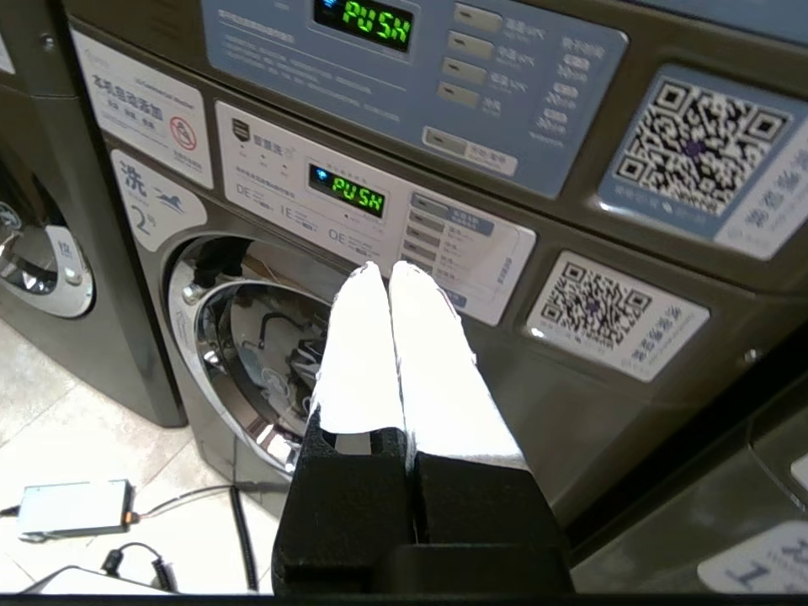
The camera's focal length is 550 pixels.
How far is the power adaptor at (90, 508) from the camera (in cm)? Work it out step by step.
Actual span ~ 22.9 cm
Edges: (17, 515), (131, 505)
Span in the image = sqrt((131 - 17)**2 + (515 - 505)**2) = 114 px
Distance = focal length * actual span / span in the image = 550 * 22.9 / 114 = 110.5 cm
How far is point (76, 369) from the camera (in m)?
1.311
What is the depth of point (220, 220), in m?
0.564
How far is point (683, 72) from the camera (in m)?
0.266
